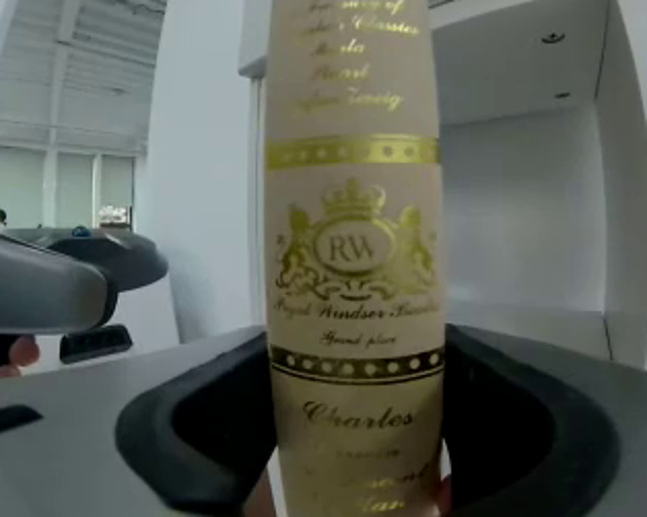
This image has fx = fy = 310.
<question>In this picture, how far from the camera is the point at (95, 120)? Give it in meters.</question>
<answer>3.702</answer>
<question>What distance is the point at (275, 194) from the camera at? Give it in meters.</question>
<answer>0.073</answer>
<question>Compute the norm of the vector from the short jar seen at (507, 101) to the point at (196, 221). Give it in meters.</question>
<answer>no short jar visible</answer>
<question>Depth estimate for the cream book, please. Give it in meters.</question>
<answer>0.065</answer>
